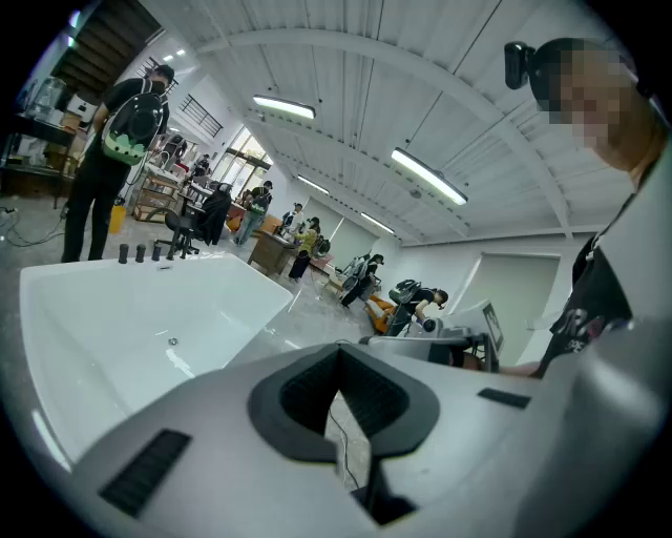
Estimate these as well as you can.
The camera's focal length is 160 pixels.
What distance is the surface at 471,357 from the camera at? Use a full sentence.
Seen from the camera, the surface at 471,357 lies at a depth of 0.4 feet.
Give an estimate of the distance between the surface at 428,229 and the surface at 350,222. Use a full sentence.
The direct distance between the surface at 428,229 and the surface at 350,222 works out to 7.2 feet.
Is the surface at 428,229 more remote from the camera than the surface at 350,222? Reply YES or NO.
NO
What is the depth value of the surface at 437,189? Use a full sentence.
From the lens, the surface at 437,189 is about 7.3 feet away.
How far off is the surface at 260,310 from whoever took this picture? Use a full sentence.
Looking through the camera, the surface at 260,310 is about 4.0 feet away.
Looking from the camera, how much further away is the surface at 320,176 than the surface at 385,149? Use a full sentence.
The surface at 320,176 is farther from the camera than the surface at 385,149 by 7.0 feet.
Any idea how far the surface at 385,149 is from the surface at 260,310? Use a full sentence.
From the surface at 385,149 to the surface at 260,310 it is 8.8 feet.
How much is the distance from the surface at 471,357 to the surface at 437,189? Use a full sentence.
The segment joining the surface at 471,357 and the surface at 437,189 has a length of 9.7 feet.
